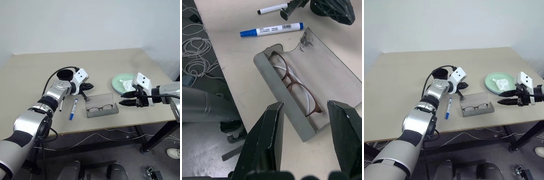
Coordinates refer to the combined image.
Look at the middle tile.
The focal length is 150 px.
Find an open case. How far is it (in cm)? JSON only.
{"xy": [320, 83], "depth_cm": 23.7}
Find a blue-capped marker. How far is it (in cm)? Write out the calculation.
Location: (271, 29)
Endpoints: (239, 34), (303, 25)
Span in the image = √((303 − 239)² + (34 − 25)²) = 65 px
Real span ≈ 12.1 cm
Depth = focal length × real span ÷ span in the image = 150 × 12.1 ÷ 65 = 27.9 cm
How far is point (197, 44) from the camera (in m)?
1.06
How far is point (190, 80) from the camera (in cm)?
92.3
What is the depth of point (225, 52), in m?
0.26
